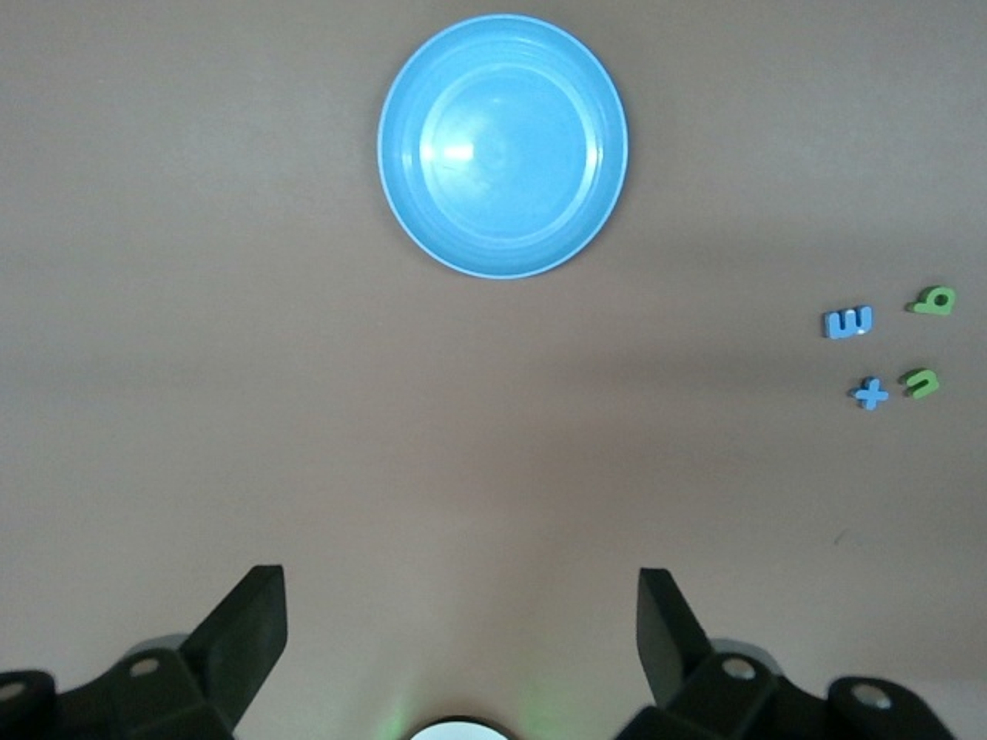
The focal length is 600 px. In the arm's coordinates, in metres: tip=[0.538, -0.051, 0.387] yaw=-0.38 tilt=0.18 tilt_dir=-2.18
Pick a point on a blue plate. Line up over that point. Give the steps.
Blue plate: at (501, 137)
Going straight down, the gripper lands at: (503, 332)
Offset right in the image ≈ 0.002 m
Offset up in the image ≈ 0.164 m
Image right, in the arm's axes = (cos(yaw), sin(yaw)) = (cos(-0.38), sin(-0.38)) = (0.929, -0.371)
Image up, in the arm's axes = (-sin(yaw), cos(yaw)) = (0.371, 0.929)
Move = offset right × image right + offset up × image up = 0.002 × (0.929, -0.371) + 0.164 × (0.371, 0.929) = (0.063, 0.152) m
New position = tip + move = (0.538, -0.051) + (0.063, 0.152) = (0.601, 0.101) m
Distance to move = √(0.063² + 0.152²) = 0.165 m
Already lined up (within 0.02 m)? 0.165 ≥ 0.02, so no
